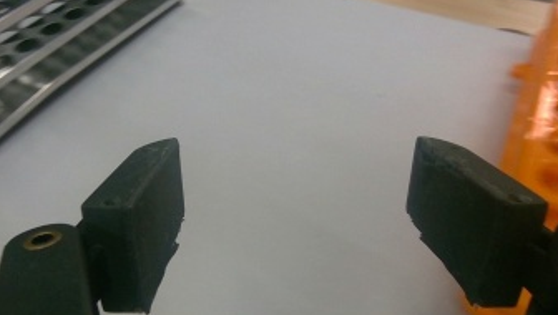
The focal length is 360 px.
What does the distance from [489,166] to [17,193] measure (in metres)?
0.268

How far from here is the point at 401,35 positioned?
31.3 centimetres

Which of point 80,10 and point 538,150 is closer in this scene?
point 538,150

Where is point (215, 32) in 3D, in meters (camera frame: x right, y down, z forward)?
(-0.059, -0.116, 0.335)

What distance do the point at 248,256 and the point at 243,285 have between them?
0.054 ft

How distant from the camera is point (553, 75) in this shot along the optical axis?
0.199m

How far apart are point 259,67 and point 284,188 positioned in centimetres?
12.2

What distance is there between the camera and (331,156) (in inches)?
9.26

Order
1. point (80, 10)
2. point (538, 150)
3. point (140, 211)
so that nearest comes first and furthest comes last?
point (140, 211) < point (538, 150) < point (80, 10)

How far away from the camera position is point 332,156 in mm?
235

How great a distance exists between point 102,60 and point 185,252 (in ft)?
0.699

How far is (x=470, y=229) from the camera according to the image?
0.261 feet

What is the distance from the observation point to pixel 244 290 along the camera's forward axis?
184 mm

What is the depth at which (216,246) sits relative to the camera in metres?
0.201

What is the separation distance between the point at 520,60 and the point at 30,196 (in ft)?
1.201

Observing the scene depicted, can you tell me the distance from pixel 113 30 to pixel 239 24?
0.369 feet

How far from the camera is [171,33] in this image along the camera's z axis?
339 mm

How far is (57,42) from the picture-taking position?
270 mm

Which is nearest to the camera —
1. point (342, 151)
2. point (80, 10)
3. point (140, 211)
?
point (140, 211)

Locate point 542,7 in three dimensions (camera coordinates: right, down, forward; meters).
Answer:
(0.256, -0.146, 0.359)

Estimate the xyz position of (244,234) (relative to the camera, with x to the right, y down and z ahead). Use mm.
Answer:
(-20, 44, 204)

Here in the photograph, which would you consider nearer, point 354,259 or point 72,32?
point 354,259
